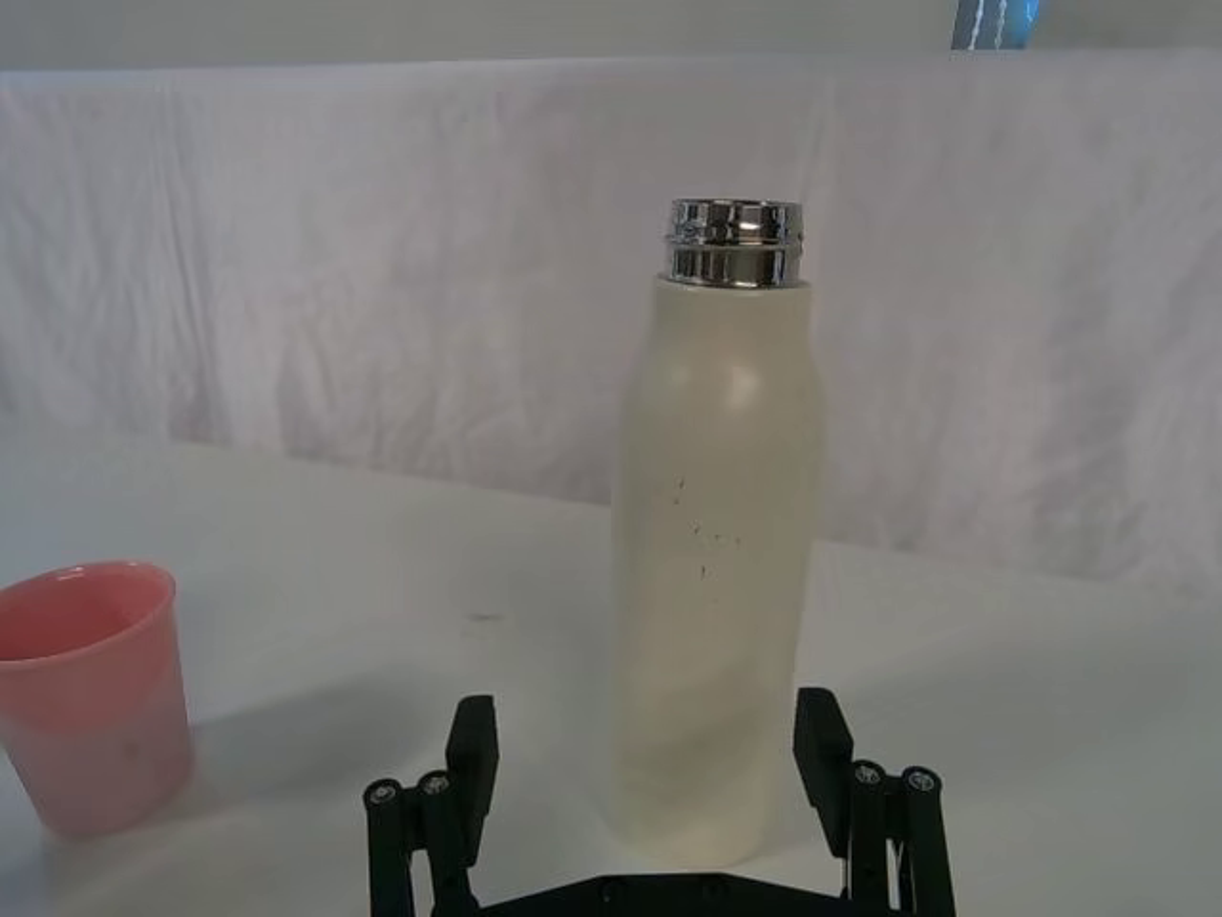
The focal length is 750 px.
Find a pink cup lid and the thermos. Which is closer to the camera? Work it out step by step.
Pink cup lid: at (86, 694), depth ~ 25.3 cm
Thermos: at (716, 562), depth ~ 21.7 cm
Compare the depths: 21.7 < 25.3
Closer: thermos
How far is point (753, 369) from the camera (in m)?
0.20
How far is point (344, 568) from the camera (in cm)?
46.6
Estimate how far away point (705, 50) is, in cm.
70.9
